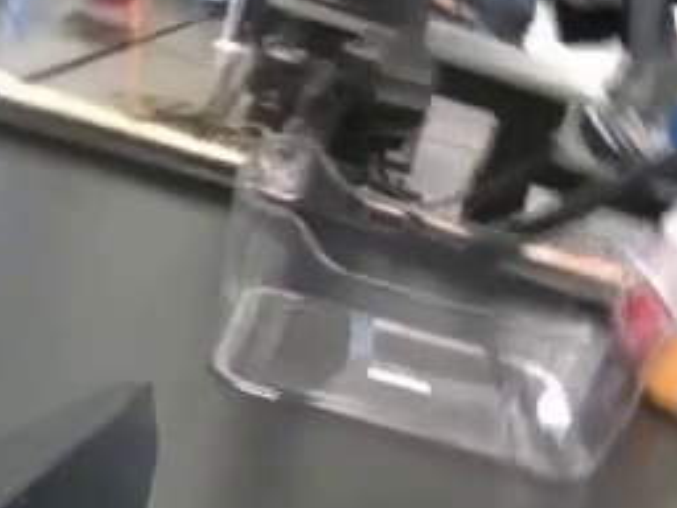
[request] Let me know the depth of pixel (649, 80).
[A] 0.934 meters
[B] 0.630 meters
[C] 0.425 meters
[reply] C
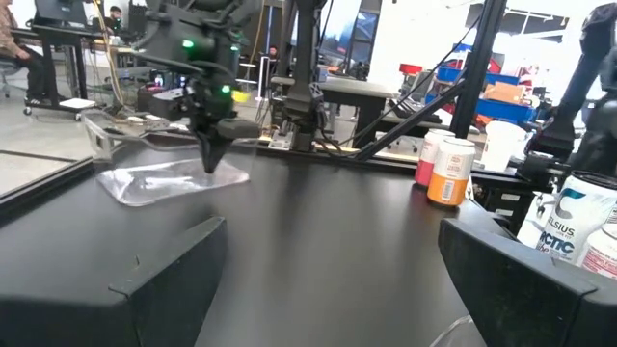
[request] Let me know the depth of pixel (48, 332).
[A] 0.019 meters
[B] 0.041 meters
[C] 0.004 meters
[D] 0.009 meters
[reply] B
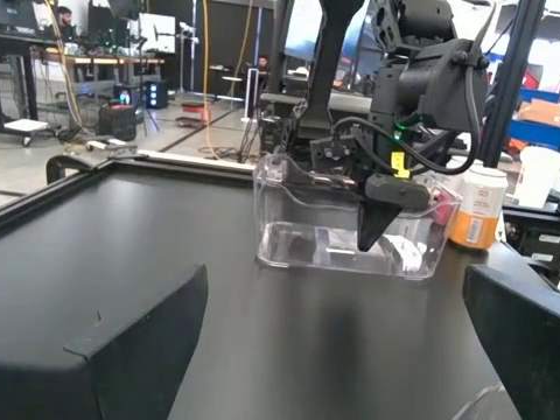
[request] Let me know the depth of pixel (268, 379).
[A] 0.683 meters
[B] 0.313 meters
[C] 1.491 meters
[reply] B
